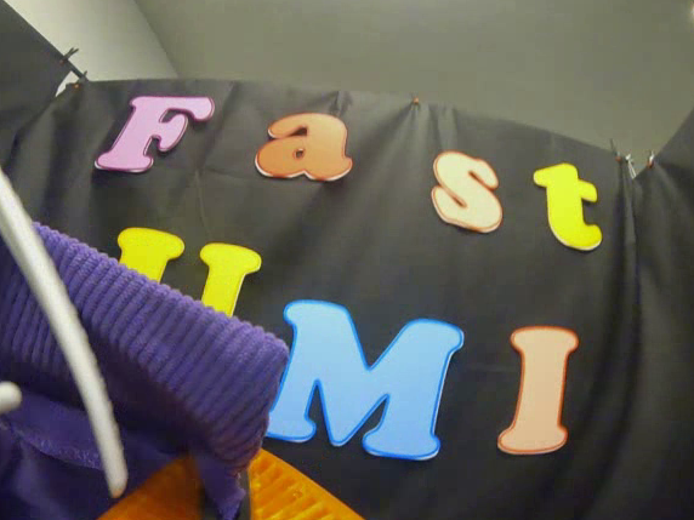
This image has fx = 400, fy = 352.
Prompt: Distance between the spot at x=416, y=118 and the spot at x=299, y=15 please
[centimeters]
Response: 154.2 cm.

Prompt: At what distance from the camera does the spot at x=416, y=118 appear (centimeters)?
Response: 97.4 cm.

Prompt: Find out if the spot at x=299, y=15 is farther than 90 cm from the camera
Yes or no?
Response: Yes.

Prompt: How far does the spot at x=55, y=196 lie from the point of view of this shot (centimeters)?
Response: 76.6 cm.

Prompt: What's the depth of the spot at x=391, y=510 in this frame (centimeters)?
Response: 57.0 cm.

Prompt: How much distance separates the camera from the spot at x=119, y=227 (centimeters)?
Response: 76.1 cm.

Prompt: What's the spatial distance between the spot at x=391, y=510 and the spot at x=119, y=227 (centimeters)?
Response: 88.0 cm.

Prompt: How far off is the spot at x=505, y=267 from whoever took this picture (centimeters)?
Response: 78.1 cm.

